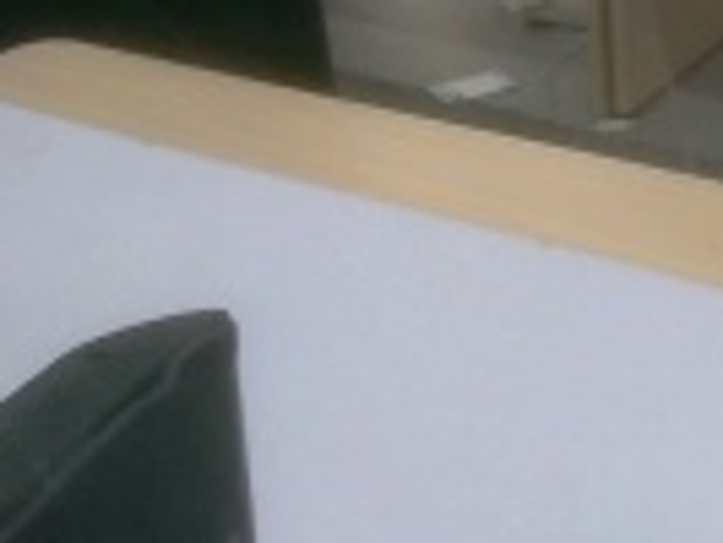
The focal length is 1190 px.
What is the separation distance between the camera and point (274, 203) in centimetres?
48.0

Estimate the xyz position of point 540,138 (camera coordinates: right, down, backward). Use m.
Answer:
(0.287, -0.213, -1.880)

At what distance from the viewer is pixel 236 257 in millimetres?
451

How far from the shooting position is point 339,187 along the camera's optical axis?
52.0cm

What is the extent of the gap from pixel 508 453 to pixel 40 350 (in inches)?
6.58

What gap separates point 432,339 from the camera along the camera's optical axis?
15.27 inches

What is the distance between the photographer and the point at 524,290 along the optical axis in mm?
402

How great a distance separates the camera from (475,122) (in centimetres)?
195.4

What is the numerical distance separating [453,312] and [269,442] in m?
0.078

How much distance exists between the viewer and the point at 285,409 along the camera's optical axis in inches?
14.62

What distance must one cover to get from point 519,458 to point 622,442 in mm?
30

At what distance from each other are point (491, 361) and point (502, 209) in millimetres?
126

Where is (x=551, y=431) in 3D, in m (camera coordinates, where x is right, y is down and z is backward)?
(0.055, 0.046, -0.340)

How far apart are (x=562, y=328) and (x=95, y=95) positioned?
0.330 meters

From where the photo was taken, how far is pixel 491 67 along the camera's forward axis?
212.9 centimetres

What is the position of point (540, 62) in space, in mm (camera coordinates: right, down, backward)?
(323, -377, -2115)

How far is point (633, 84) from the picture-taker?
1.887m
